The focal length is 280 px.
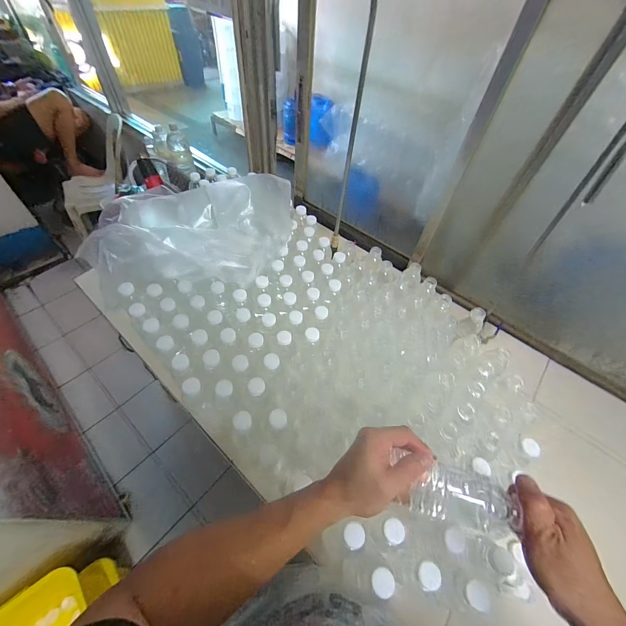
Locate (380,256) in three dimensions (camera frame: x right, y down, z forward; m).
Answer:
(0.192, -0.162, 0.812)

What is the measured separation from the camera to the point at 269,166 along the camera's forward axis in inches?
47.06

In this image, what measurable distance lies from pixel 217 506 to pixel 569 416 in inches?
51.28

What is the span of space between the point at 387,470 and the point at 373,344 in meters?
0.330

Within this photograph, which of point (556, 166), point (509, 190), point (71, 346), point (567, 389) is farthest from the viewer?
point (71, 346)

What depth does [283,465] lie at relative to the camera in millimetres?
500

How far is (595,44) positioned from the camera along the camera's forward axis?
49.4 cm

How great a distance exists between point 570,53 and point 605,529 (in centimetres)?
104.4

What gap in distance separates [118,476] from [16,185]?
79.31 inches

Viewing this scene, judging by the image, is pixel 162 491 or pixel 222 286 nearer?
pixel 222 286

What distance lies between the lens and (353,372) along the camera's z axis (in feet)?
1.896

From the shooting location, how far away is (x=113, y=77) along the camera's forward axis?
1.758 meters

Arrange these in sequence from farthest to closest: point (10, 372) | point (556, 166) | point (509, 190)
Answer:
point (10, 372) > point (509, 190) > point (556, 166)

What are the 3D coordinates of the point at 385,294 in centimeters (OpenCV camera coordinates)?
(18.5, -4.8, 72.5)

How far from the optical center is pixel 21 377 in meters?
1.110

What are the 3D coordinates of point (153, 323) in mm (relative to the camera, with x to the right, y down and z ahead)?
(-336, 22, 596)

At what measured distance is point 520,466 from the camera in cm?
49.3

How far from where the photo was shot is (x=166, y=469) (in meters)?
1.329

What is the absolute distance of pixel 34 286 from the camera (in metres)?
1.900

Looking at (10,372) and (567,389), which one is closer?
(567,389)

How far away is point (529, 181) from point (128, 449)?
1.826 metres

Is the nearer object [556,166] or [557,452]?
[556,166]

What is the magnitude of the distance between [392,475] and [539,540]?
0.487 feet
